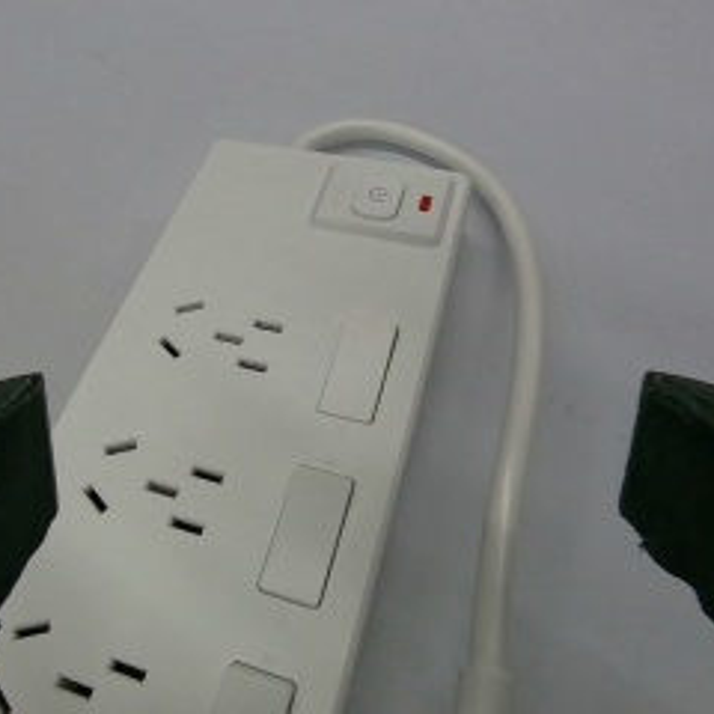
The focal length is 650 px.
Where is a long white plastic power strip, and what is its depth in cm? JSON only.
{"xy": [185, 611], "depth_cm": 13.5}
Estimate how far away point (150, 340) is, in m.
0.175
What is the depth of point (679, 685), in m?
0.140
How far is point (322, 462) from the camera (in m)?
0.150
